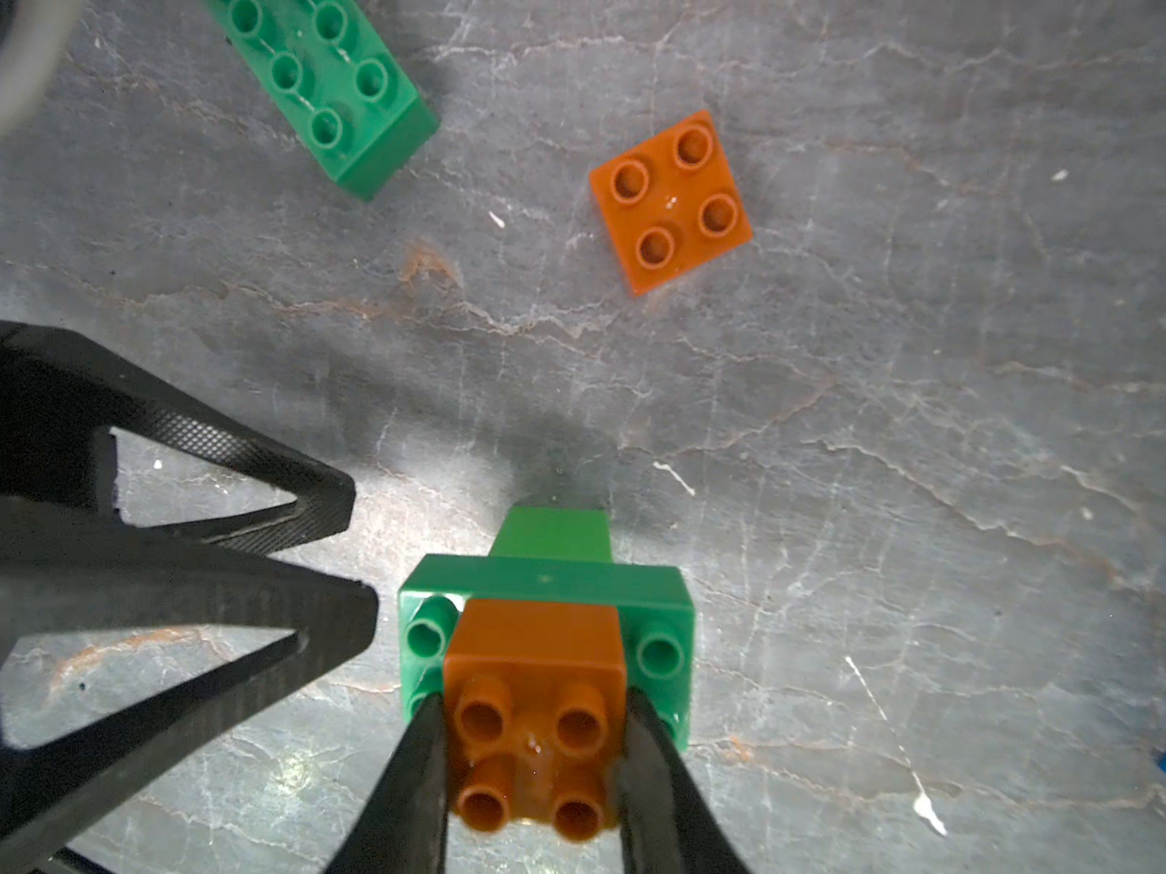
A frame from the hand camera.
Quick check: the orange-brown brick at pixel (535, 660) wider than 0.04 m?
no
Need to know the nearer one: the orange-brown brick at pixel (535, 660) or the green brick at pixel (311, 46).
the orange-brown brick
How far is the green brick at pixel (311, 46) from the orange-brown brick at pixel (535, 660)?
14.9 cm
